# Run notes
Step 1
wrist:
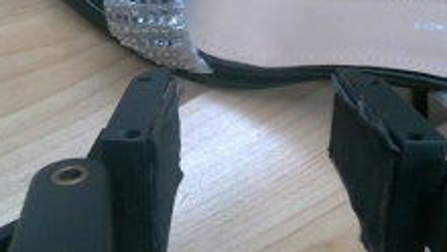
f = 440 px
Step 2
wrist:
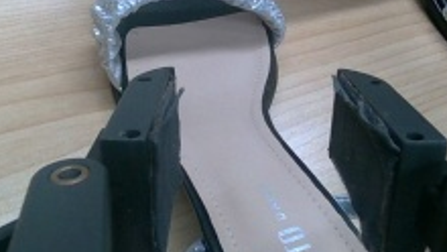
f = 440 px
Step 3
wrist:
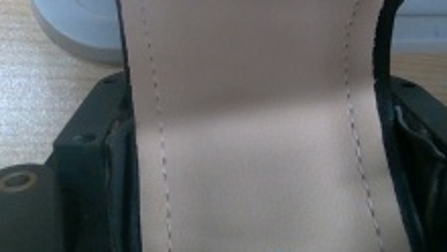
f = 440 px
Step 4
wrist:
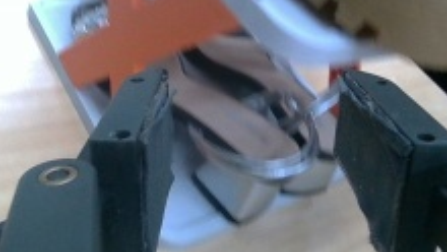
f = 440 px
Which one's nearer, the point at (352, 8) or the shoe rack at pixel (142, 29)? The point at (352, 8)
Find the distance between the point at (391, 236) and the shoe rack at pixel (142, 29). Roughly 19.1 cm
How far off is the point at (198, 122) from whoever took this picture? Roughly 29.0 cm
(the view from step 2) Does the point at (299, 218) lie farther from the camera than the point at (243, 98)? No
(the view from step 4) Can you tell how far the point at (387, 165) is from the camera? Roughly 8.5 cm
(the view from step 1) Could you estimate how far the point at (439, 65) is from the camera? Roughly 16.6 cm
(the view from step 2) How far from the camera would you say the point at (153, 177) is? Roughly 8.1 cm
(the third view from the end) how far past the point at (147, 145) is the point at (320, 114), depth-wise Roughly 16.6 cm
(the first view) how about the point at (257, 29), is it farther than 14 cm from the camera Yes
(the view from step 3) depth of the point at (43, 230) Roughly 6.3 cm
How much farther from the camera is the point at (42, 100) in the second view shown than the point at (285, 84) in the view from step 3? 11.5 cm
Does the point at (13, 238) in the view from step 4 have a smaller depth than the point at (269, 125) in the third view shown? Yes
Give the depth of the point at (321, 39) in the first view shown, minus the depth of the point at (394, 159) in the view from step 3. 10.1 cm
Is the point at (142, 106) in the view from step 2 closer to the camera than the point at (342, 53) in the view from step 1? Yes
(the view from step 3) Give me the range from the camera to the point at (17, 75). Roughly 12.4 cm
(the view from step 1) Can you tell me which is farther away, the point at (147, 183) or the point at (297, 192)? The point at (297, 192)
